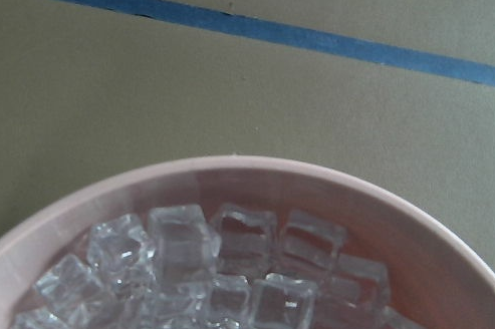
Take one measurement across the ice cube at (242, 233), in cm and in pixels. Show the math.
Physical span ~ 2.5 cm
Edge pixels: (234, 274), (247, 210)
Apparent span = sqrt((247 - 234)**2 + (274 - 210)**2) = 65 px
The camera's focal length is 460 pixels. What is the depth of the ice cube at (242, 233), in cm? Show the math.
Distance from the camera = focal length * physical span / apparent span = 460 * 2.5 / 65 = 17.7 cm
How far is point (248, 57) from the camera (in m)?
0.230
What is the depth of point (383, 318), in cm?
18.1
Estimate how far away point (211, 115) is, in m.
0.228
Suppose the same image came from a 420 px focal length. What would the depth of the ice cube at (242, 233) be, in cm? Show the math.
Distance from the camera = focal length * physical span / apparent span = 420 * 2.5 / 65 = 16.2 cm
